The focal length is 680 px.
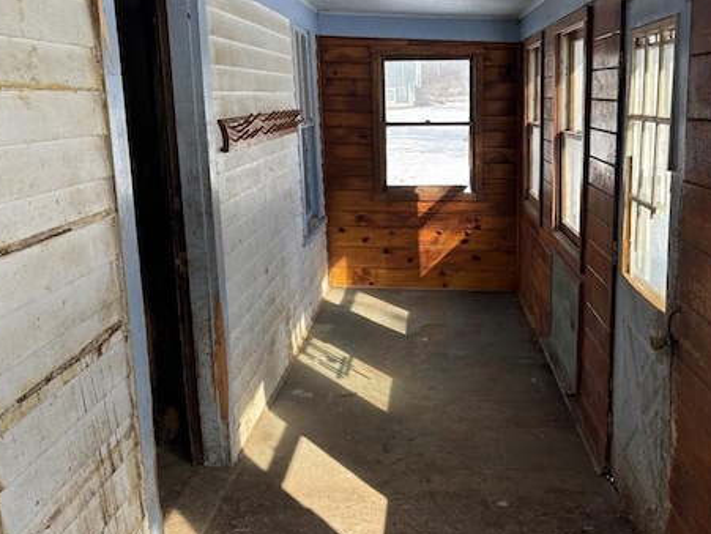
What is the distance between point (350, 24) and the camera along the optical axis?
19.2 feet

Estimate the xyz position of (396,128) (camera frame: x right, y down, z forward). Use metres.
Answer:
(0.37, -1.25, 6.13)

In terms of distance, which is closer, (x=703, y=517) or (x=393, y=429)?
(x=703, y=517)

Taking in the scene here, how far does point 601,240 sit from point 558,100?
58.7 inches

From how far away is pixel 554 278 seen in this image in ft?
14.3

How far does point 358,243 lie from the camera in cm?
636

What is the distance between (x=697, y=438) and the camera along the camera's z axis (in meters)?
2.06

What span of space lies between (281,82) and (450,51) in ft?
6.94

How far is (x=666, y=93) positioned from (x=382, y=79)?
3825 millimetres

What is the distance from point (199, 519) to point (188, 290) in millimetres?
976

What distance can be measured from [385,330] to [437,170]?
1784 millimetres

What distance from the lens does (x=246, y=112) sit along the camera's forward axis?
3.58 meters

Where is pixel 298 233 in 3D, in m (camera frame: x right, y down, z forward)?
(-0.40, -0.24, 4.94)

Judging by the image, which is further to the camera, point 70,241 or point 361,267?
point 361,267

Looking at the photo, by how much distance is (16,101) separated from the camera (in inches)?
64.4

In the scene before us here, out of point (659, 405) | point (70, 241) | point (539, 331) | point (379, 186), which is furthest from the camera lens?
point (379, 186)

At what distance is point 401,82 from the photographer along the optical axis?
19.9 feet

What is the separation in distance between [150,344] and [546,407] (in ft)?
7.21

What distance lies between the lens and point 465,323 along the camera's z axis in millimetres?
5399

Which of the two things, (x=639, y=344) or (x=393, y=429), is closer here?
(x=639, y=344)

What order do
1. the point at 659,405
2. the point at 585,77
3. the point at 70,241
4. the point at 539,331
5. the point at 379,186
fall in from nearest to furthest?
the point at 70,241 → the point at 659,405 → the point at 585,77 → the point at 539,331 → the point at 379,186

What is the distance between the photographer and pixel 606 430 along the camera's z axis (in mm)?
3122

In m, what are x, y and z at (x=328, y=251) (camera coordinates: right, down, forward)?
(-0.24, -0.15, 6.37)
